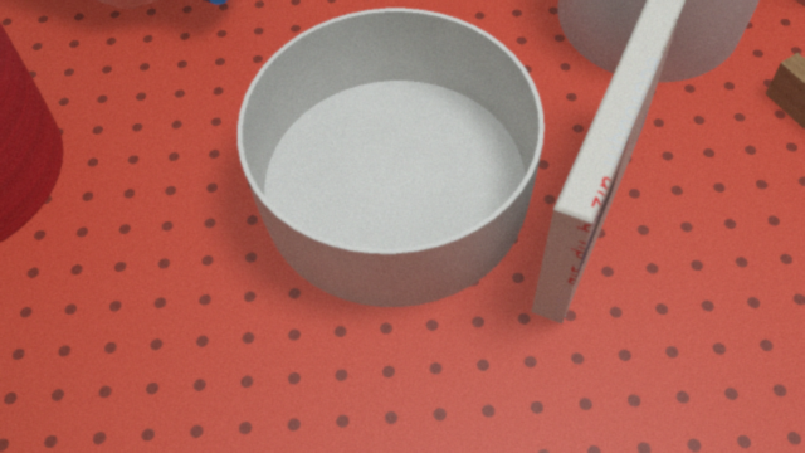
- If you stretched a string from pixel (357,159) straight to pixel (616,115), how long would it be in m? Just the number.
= 0.104
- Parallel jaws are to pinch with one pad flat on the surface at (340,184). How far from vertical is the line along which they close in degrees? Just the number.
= 0
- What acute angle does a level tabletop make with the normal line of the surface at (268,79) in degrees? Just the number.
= 1
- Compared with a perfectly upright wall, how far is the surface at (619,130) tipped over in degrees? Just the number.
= 89
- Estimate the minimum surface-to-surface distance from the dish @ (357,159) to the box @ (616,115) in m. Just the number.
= 0.013
